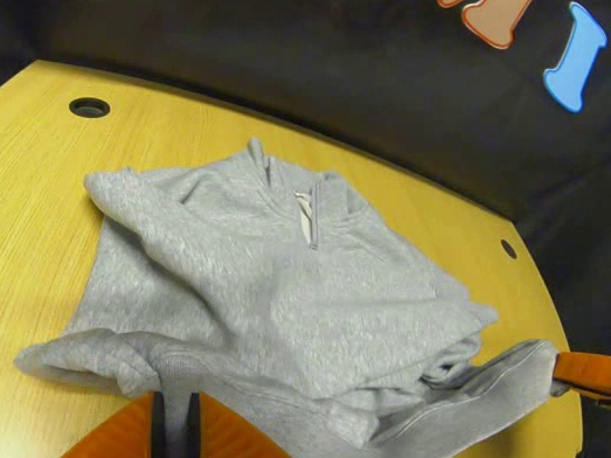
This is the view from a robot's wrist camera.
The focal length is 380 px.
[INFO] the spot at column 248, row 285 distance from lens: 26.5 cm
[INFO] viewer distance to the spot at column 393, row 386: 29.0 cm
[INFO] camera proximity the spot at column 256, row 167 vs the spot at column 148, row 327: The spot at column 148, row 327
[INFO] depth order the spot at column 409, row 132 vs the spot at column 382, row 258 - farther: The spot at column 409, row 132
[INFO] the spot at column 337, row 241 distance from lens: 40.1 cm
